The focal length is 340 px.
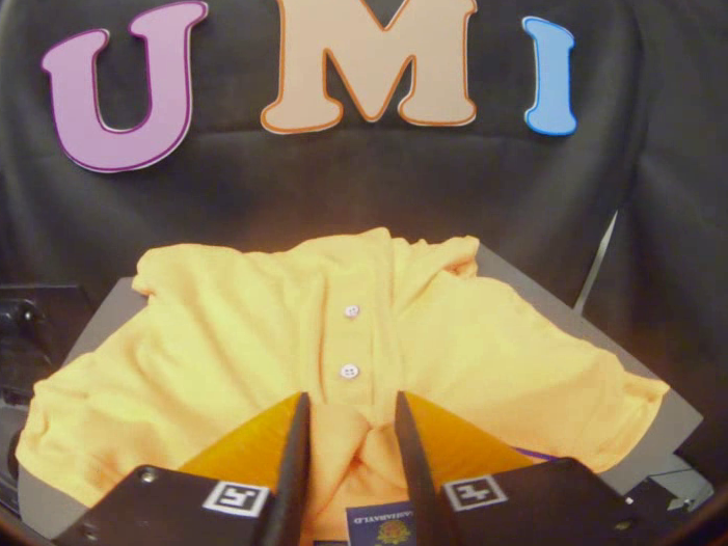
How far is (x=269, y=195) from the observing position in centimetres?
50.7

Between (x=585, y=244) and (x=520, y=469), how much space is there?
3.013 feet

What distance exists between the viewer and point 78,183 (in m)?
0.394

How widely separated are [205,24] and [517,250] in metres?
0.779

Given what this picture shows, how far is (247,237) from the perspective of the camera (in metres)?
0.539

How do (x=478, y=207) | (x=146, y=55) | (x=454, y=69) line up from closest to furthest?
(x=146, y=55), (x=454, y=69), (x=478, y=207)

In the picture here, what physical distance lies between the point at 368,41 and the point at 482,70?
0.213 meters

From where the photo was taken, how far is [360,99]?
1.441 ft

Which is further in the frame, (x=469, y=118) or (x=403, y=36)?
(x=469, y=118)

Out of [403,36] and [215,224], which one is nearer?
[403,36]

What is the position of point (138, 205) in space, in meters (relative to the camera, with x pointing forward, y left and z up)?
(0.454, 0.365, 0.123)

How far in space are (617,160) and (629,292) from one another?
0.448 m

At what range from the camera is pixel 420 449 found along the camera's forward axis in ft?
0.300

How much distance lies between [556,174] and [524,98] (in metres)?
0.211

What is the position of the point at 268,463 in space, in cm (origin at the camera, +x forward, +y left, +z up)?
(8.3, 2.8, -6.5)

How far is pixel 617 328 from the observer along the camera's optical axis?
2.784 feet

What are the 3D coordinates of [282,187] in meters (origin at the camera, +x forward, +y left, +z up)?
(0.504, 0.126, 0.152)

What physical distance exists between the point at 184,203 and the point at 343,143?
10.77 inches

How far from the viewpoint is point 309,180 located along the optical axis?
508mm

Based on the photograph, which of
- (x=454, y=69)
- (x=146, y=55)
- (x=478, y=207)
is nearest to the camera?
(x=146, y=55)

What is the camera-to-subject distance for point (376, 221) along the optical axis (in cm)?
58.2

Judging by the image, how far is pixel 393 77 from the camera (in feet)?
1.399

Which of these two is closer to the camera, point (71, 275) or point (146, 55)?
point (146, 55)
